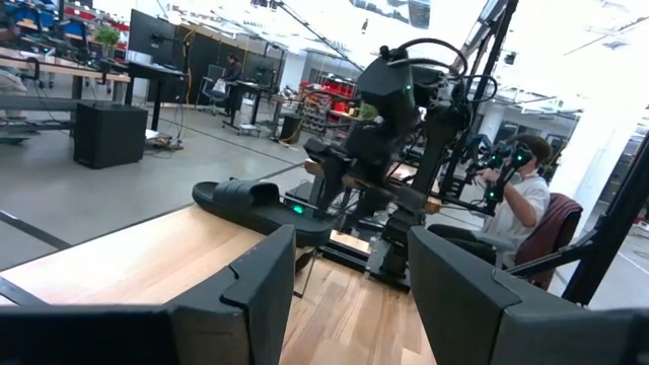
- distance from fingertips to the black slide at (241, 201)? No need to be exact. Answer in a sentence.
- The straight-line distance between the gripper tips and the black slide at (241, 201) is 42 cm.
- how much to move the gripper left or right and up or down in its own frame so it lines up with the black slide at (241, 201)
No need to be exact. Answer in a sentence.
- The in-plane displacement from the gripper axis to the black slide at (241, 201) amounts to 14 cm left and 14 cm down.
